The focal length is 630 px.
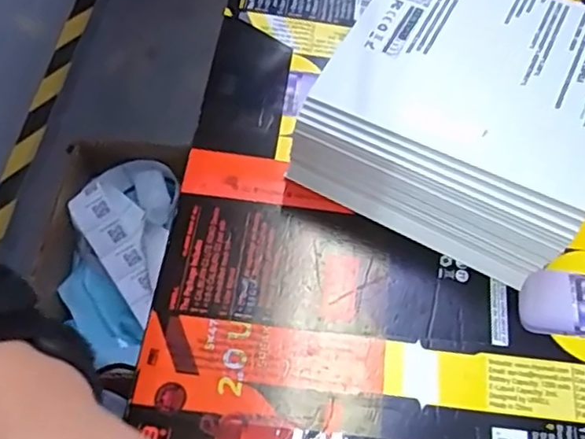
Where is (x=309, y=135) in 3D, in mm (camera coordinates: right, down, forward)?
(7, -36, 265)

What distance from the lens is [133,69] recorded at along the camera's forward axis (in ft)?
4.585

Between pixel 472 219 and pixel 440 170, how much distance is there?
0.025 metres

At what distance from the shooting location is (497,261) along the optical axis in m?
0.272

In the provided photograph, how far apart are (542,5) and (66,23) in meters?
1.277

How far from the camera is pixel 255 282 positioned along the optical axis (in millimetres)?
276

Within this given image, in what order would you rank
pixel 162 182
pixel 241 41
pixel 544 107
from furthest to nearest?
pixel 162 182 → pixel 241 41 → pixel 544 107

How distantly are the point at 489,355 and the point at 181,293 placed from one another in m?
0.134

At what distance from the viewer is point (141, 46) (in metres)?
1.408

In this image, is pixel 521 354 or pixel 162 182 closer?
pixel 521 354

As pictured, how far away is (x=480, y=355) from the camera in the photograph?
0.867ft

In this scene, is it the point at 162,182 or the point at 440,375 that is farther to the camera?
the point at 162,182

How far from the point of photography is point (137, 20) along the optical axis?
1.416m

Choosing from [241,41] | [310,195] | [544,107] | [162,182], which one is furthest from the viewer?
[162,182]

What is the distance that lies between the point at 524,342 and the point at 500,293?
0.023m

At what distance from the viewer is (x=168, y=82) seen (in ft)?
4.506

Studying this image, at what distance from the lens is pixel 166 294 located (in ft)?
0.894

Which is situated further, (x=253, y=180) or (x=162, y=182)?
(x=162, y=182)

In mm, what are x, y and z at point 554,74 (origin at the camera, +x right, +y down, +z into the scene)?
(114, -63, 264)

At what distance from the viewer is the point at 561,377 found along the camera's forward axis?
26.0 cm

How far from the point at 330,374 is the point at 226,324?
0.159ft

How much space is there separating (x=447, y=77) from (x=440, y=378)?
12.7 centimetres

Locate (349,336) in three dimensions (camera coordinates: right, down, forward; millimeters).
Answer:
(24, 50, 267)
